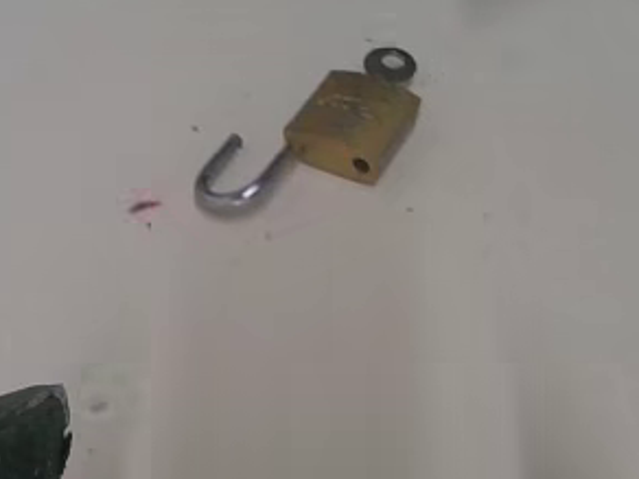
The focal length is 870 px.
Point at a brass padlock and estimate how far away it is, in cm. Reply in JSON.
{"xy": [351, 125], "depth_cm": 19.4}
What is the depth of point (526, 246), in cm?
18.4
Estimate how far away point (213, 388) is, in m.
0.172
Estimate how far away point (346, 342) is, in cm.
17.5
